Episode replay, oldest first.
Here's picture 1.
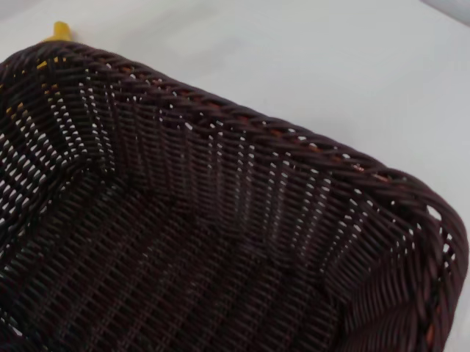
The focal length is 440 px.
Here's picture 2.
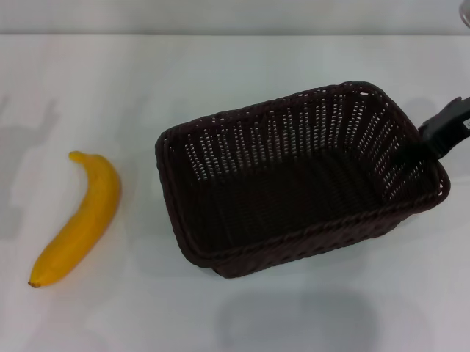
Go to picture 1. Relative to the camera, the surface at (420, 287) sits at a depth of 20.2 centimetres.
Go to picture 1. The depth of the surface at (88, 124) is 33.4 centimetres.
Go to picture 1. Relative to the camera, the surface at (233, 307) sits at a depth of 29.7 centimetres.
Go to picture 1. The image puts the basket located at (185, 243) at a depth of 32.5 centimetres.
